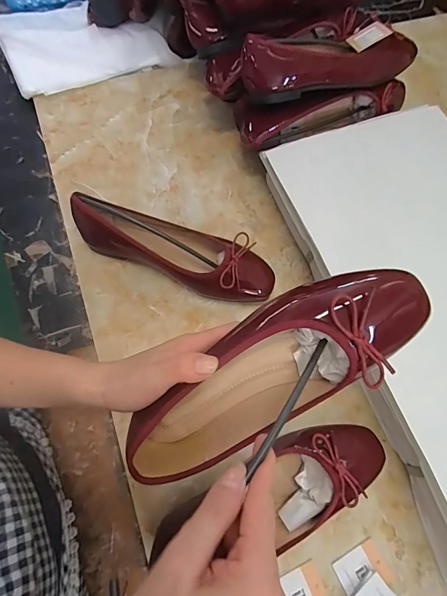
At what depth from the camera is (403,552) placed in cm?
37.1

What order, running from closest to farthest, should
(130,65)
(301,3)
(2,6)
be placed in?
(301,3), (130,65), (2,6)

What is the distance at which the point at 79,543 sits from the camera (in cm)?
36.3

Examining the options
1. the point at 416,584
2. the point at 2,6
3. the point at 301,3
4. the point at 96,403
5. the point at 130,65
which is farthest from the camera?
the point at 2,6

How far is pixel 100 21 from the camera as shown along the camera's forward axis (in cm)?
61.8

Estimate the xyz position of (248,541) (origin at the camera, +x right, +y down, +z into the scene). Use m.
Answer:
(0.013, 0.125, 0.183)

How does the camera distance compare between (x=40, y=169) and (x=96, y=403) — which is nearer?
(x=96, y=403)

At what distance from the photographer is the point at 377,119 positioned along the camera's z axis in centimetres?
48.0

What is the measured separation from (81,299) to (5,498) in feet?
0.818

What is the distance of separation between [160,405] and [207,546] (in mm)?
102

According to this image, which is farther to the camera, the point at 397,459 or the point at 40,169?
the point at 40,169

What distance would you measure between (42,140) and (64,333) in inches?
12.03

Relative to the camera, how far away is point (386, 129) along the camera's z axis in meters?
0.467

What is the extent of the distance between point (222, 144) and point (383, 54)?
9.32 inches

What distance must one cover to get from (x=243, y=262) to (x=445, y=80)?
1.691 feet

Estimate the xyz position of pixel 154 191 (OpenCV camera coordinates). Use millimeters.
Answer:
(-99, -153, 509)

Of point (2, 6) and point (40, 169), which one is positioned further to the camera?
point (2, 6)

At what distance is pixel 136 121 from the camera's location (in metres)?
0.553

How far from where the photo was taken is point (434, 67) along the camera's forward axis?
62.1 centimetres

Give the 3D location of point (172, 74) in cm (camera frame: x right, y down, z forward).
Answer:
(-8.4, -36.4, 58.2)

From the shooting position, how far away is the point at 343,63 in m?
0.451

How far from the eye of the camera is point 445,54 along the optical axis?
629 millimetres

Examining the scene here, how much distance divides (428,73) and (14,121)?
691 mm
